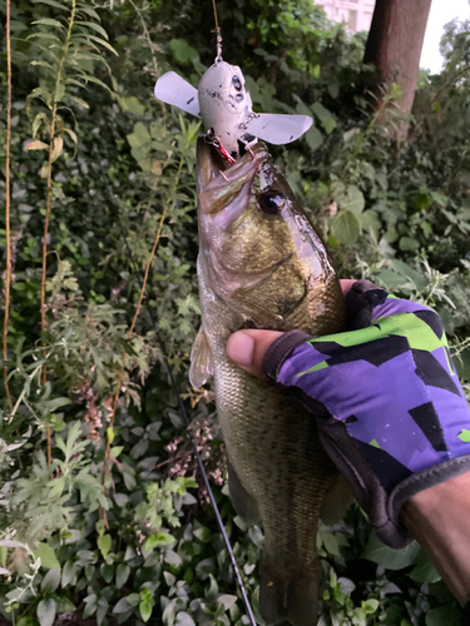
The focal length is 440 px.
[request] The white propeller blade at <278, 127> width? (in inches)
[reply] 0.7 inches
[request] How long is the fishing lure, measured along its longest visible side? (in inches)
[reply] 3.2 inches
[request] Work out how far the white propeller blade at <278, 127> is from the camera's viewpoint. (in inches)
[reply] 9.5 inches
